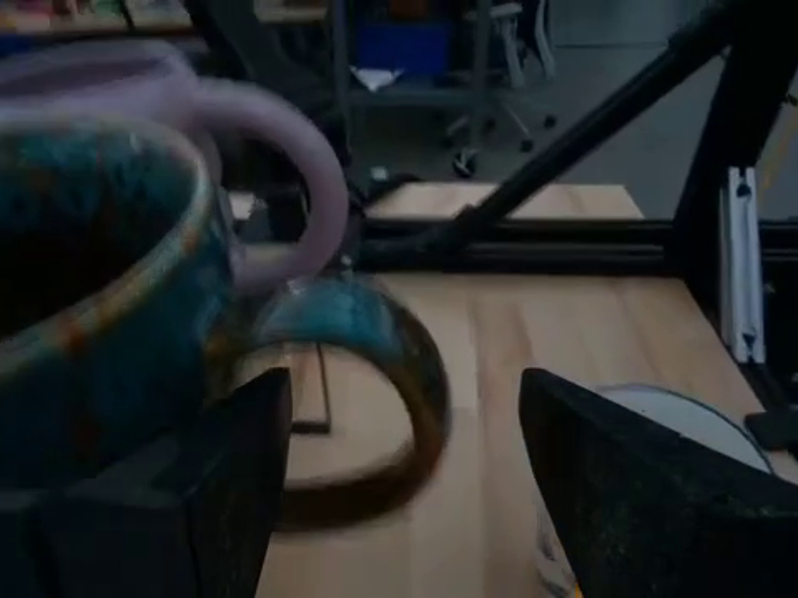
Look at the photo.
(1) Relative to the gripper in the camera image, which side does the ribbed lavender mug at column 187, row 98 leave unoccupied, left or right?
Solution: right
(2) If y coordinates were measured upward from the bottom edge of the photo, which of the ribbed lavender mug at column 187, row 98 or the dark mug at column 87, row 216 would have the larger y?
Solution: the ribbed lavender mug
